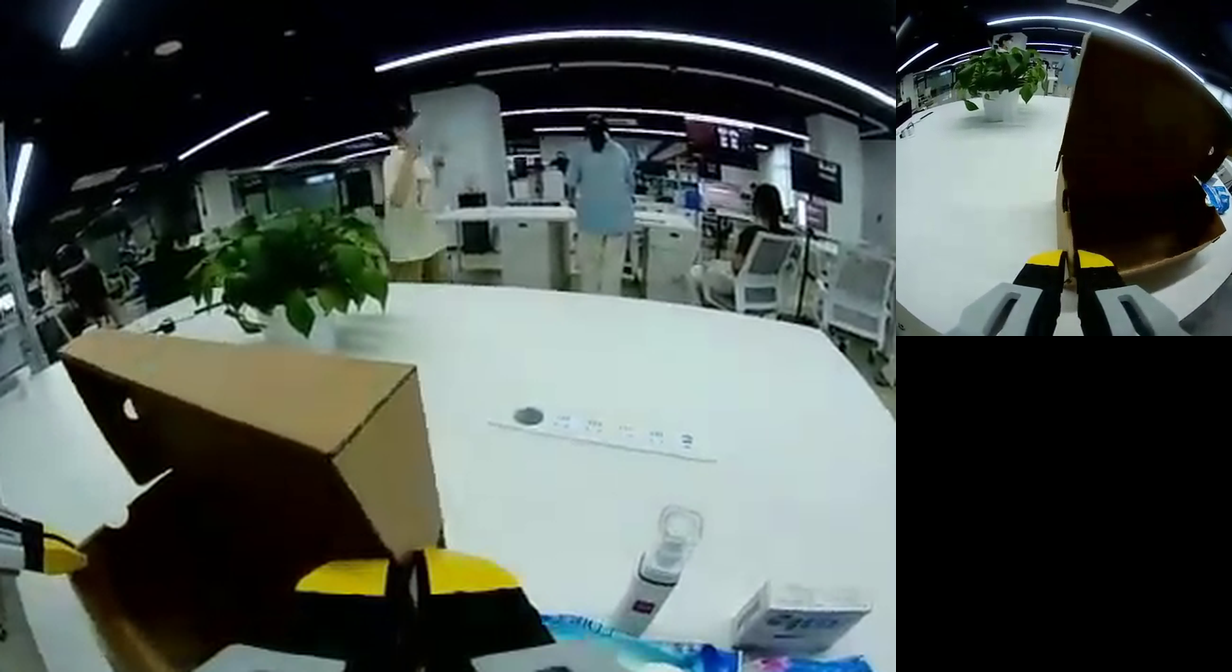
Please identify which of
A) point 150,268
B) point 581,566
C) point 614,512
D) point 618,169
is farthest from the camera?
point 150,268

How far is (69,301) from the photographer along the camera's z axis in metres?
3.33

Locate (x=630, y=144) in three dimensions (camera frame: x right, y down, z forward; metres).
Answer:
(2.770, -2.911, 5.084)

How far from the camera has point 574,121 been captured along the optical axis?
535.4 centimetres

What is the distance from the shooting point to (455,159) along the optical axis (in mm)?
5358

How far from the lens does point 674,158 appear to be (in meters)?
4.89

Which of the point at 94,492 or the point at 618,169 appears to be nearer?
the point at 94,492

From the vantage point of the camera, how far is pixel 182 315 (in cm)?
124.5

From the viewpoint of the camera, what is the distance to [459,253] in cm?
473.0

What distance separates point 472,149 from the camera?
5219mm

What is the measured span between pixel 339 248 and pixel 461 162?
5.26 meters

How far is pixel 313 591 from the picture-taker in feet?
0.25

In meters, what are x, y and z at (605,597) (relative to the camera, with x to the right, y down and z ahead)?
(0.132, 0.202, 0.251)

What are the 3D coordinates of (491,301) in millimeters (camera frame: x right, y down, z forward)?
(105, -83, 958)

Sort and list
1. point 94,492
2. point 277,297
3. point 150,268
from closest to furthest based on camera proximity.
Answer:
1. point 94,492
2. point 277,297
3. point 150,268

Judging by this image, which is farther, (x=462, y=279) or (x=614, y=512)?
(x=462, y=279)

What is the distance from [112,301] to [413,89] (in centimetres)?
518.7

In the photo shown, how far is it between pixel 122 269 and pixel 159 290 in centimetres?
313.5

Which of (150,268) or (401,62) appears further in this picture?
(401,62)

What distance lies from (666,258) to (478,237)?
2495 mm

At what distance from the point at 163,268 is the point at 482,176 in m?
4.18

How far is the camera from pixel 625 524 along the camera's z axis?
0.32m

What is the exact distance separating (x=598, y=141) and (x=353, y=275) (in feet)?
7.50
